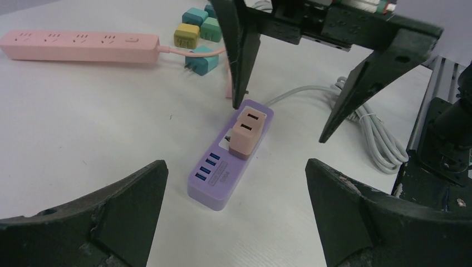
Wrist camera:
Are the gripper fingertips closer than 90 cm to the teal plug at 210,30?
yes
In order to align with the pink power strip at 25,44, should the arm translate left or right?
left
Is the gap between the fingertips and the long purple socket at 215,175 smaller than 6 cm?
no
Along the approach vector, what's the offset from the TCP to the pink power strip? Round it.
25 cm
